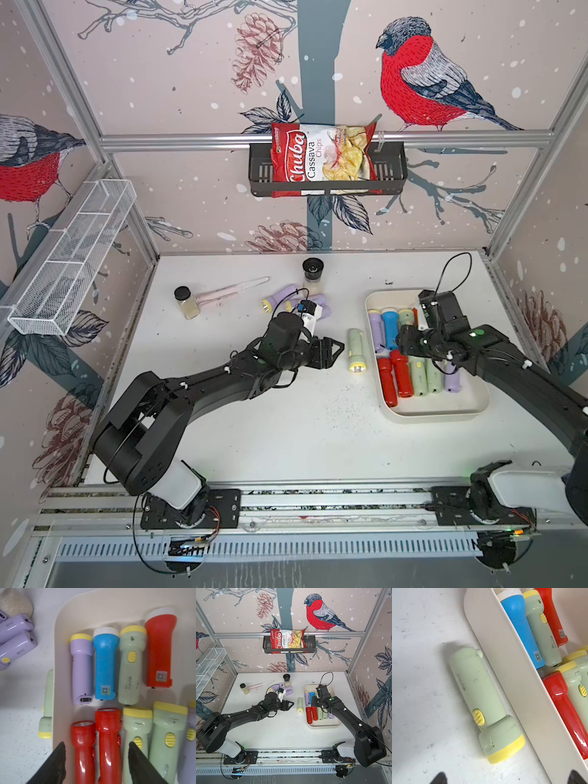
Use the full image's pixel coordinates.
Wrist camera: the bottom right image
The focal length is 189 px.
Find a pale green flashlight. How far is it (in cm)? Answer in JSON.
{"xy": [483, 699], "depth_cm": 20.2}
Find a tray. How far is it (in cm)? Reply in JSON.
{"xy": [486, 629], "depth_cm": 23.7}
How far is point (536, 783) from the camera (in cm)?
24.1
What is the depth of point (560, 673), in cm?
27.6
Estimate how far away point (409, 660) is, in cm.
20.7
